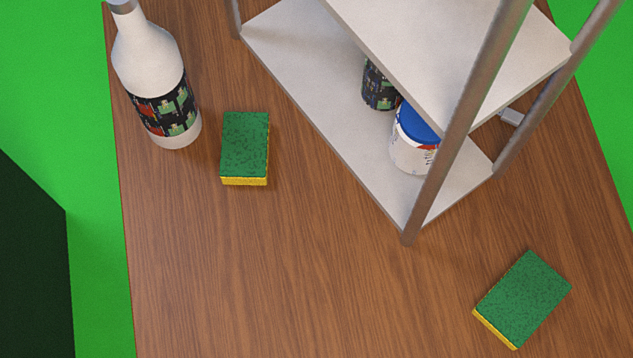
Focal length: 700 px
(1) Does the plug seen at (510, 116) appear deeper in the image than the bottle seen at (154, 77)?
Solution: yes
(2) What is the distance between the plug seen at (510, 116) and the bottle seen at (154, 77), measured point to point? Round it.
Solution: 49 cm
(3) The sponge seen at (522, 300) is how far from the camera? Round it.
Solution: 86 cm
